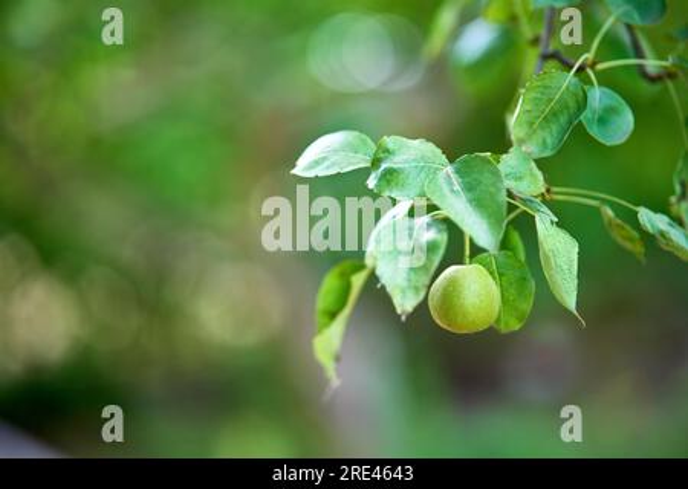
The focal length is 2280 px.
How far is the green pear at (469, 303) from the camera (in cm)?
99.8
